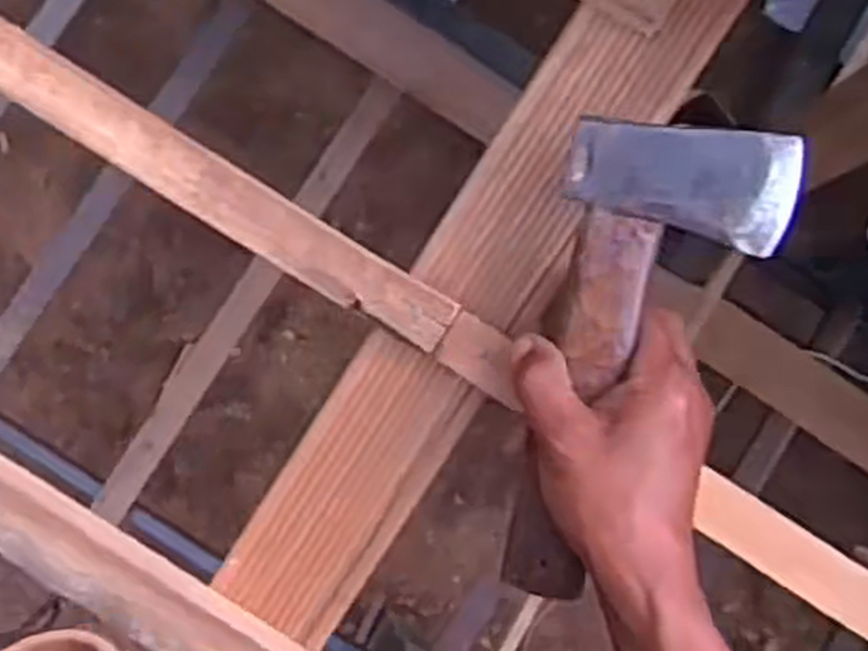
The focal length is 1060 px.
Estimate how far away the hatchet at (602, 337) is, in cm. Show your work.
Edge pixels: (654, 124), (575, 598)
Actual size ~ 22.0 cm
Size in pixels = sqrt((654 - 575)**2 + (598 - 124)**2) = 481 px
Distance from the camera = focal length * actual size / size in pixels = 1060 * 22.0 / 481 = 48.5 cm
